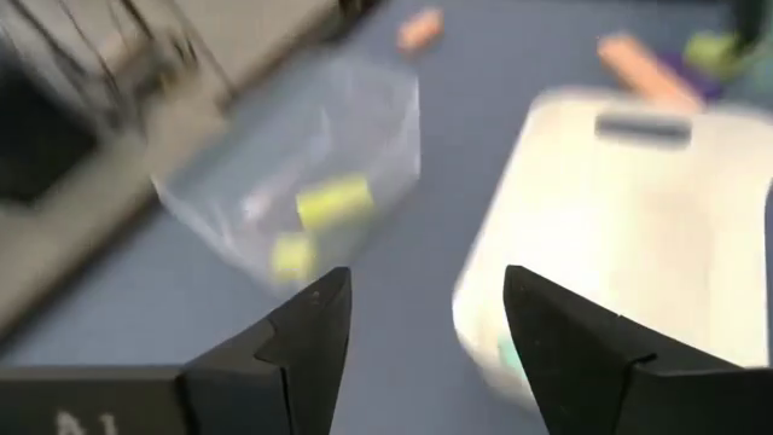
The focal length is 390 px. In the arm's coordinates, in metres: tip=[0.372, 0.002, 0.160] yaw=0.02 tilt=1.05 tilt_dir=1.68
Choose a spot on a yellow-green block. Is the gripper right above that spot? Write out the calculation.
Yellow-green block: at (336, 201)
Spot straight below the gripper: (450, 423)
Gap right in the image ~ -0.075 m
Gap up in the image ~ 0.158 m
Image right, in the arm's axes = (cos(yaw), sin(yaw)) = (cos(0.02), sin(0.02)) = (1.000, 0.020)
Image up, in the arm's axes = (-sin(yaw), cos(yaw)) = (-0.020, 1.000)
Move = gap right * image right + gap up * image up = -0.075 * (1.000, 0.020) + 0.158 * (-0.020, 1.000) = (-0.078, 0.157) m
New position = tip + move = (0.372, 0.002) + (-0.078, 0.157) = (0.294, 0.159) m
Length of the move = sqrt((-0.078)**2 + 0.157**2) = 0.175 m
Lined up (within 0.02 m)? 0.175 >= 0.02, so no
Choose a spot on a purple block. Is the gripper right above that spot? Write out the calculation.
Purple block: at (707, 86)
Spot straight below the gripper: (450, 423)
Gap right in the image ~ 0.251 m
Gap up in the image ~ 0.255 m
Image right, in the arm's axes = (cos(yaw), sin(yaw)) = (cos(0.02), sin(0.02)) = (1.000, 0.020)
Image up, in the arm's axes = (-sin(yaw), cos(yaw)) = (-0.020, 1.000)
Move = gap right * image right + gap up * image up = 0.251 * (1.000, 0.020) + 0.255 * (-0.020, 1.000) = (0.246, 0.260) m
New position = tip + move = (0.372, 0.002) + (0.246, 0.260) = (0.618, 0.262) m
Length of the move = sqrt(0.246**2 + 0.260**2) = 0.358 m
Lined up (within 0.02 m)? 0.358 >= 0.02, so no
